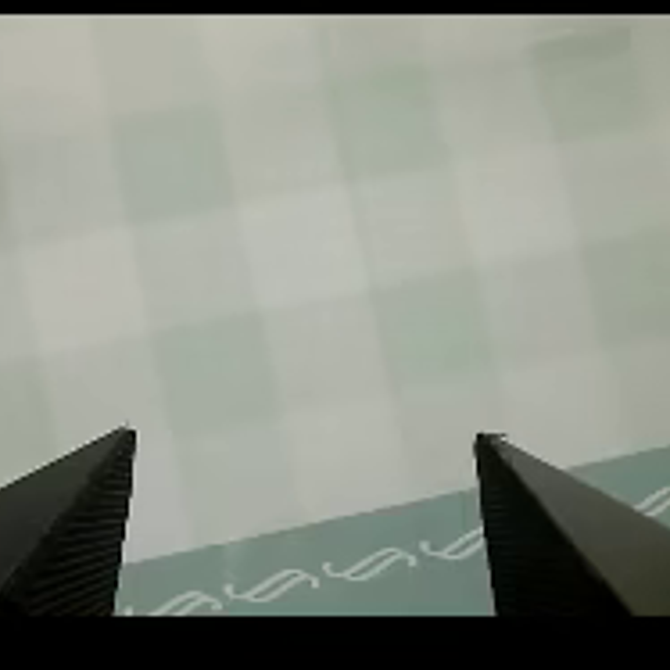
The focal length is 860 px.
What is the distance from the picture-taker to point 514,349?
306mm

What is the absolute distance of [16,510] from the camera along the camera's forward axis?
9.1 cm

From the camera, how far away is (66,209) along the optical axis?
0.30 meters

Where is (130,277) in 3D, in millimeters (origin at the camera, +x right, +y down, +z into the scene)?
(-71, -20, 299)

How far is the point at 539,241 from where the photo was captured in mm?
310

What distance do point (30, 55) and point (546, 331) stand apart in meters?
0.21

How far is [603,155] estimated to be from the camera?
31.4 cm

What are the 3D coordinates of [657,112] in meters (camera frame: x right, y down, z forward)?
(0.118, -0.081, 0.317)

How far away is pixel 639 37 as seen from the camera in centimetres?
31.8

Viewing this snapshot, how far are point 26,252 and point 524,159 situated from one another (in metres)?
0.18

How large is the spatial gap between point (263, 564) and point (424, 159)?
153 millimetres

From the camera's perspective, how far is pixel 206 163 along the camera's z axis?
0.30 meters

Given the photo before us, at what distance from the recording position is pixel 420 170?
1.013 ft

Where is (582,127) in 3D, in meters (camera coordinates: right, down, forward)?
(0.090, -0.076, 0.314)

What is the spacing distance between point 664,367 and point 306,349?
0.13 m

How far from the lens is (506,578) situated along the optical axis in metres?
0.11

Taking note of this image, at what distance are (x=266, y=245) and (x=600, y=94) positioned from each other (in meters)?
0.13

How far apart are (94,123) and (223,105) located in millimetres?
46
